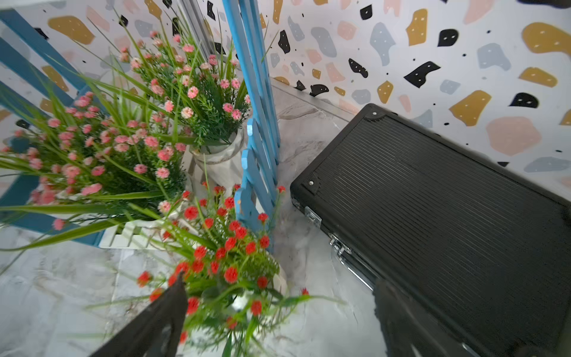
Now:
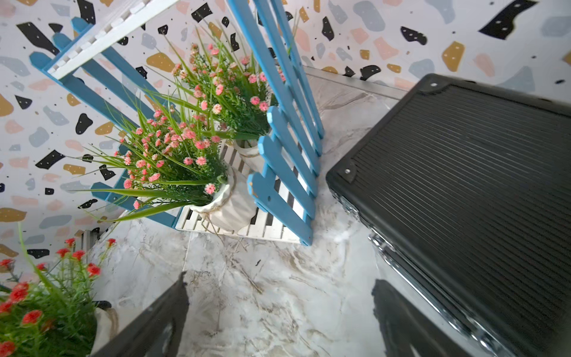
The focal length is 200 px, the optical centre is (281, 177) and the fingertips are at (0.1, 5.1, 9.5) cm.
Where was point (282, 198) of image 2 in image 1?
[257, 211]
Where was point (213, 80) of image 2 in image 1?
[180, 78]
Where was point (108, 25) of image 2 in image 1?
out of view
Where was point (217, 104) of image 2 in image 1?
[187, 108]
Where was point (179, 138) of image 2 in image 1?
[129, 141]
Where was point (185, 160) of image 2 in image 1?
[136, 167]
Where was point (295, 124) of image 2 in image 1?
[265, 136]
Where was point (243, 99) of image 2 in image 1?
[212, 104]
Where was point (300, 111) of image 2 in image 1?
[267, 122]
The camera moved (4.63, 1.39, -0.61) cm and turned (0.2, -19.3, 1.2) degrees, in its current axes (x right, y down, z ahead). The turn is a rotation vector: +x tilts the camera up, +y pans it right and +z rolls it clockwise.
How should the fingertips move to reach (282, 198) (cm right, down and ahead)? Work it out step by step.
In image 1: (257, 211)
Lens distortion: small
Corrected for the turn = (257, 211) rotated by (-0.2, 19.3, -1.2) degrees = (326, 212)
Parallax in x = 326 - 282 = 44 px
Pixels from centre = 326 - 281 = 45 px
Depth = (focal length * move right - pixels from centre * move ahead) / parallax = (200 * 4.63 - 45 * (-0.61)) / 44 = (926 - (-27.45)) / 44 = 953.45 / 44 = 21.7 cm
Right of the camera ≈ 0.2 cm
Down from the camera ≈ 2.1 cm
Offset = (right, down, depth) - fingertips = (0.2, 2.1, 21.7) - (0.1, 5.1, 9.5) = (0.1, -3.0, 12.2) cm
Is that point where the fingertips would close? no
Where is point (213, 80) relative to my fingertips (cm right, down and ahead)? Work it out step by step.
In image 1: (180, 78)
Lens distortion: small
Corrected for the turn = (180, 78) rotated by (-0.2, 19.3, -1.2) degrees = (253, 90)
Parallax in x = 253 - 213 = 40 px
Pixels from centre = 253 - 281 = -28 px
Depth = (focal length * move right - pixels from centre * move ahead) / parallax = (200 * 4.63 - (-28) * (-0.61)) / 40 = (926 - 17.08) / 40 = 908.92 / 40 = 22.7 cm
Right of the camera ≈ -7.7 cm
Down from the camera ≈ -10.2 cm
Offset = (right, down, depth) - fingertips = (-7.7, -10.2, 22.7) - (0.1, 5.1, 9.5) = (-7.8, -15.3, 13.2) cm
Is that point where the fingertips would close? no
